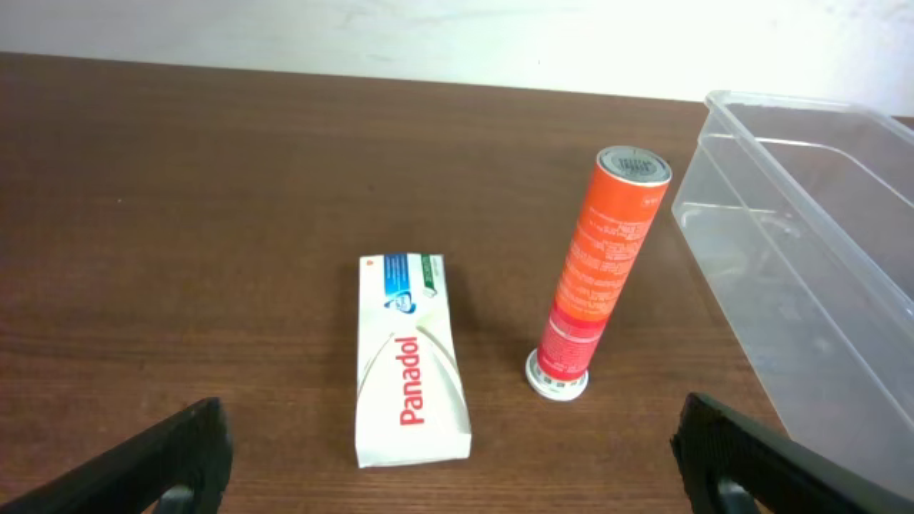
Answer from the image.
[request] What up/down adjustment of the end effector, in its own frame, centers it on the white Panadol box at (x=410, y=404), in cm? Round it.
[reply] down by 8
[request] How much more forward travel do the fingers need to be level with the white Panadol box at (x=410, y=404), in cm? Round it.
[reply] 9
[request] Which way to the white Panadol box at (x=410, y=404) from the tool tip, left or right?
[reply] left
